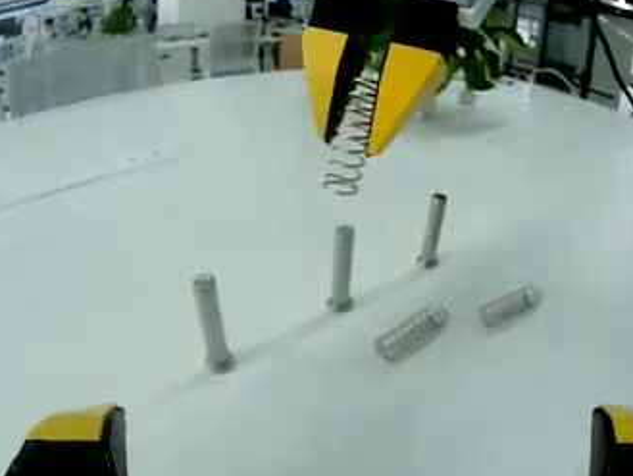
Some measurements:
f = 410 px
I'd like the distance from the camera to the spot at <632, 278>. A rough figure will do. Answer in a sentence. The image puts the spot at <632, 278> at a depth of 293 mm.
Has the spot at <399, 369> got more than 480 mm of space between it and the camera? no
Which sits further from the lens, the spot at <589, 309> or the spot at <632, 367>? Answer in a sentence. In this photo, of the spot at <632, 367> and the spot at <589, 309>, the more distant one is the spot at <589, 309>.
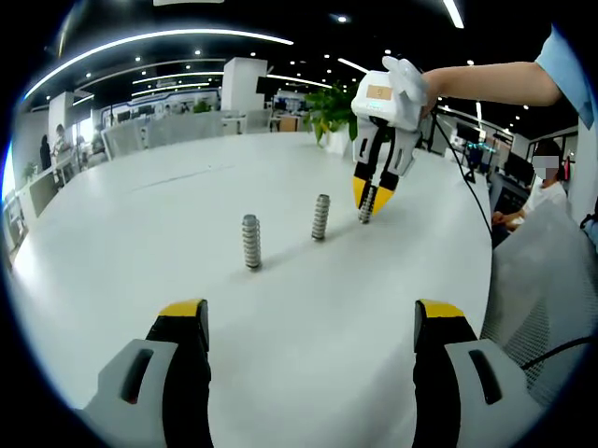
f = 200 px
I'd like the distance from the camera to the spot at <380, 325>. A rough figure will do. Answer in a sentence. The image puts the spot at <380, 325> at a depth of 142 mm.
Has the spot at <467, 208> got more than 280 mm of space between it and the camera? yes
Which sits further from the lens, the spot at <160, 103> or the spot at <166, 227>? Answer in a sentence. In this photo, of the spot at <166, 227> and the spot at <160, 103>, the more distant one is the spot at <160, 103>.
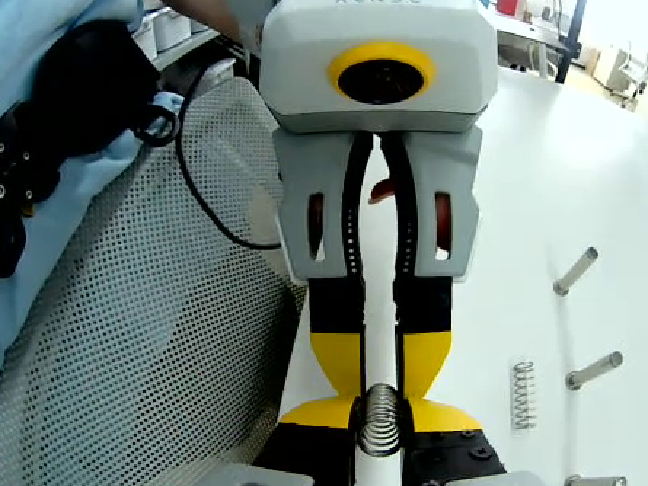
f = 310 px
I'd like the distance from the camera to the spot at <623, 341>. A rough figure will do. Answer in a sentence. The image puts the spot at <623, 341> at a depth of 174 mm.
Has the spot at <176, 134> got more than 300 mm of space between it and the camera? no
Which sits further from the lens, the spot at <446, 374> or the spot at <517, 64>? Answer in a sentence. In this photo, of the spot at <517, 64> and the spot at <446, 374>, the more distant one is the spot at <517, 64>.
